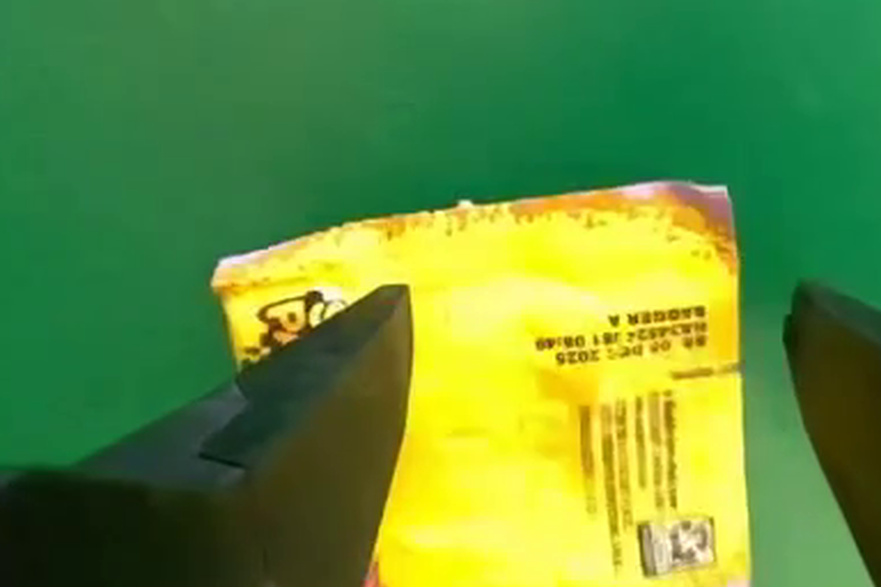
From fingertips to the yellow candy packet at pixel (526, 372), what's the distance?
0.6 in
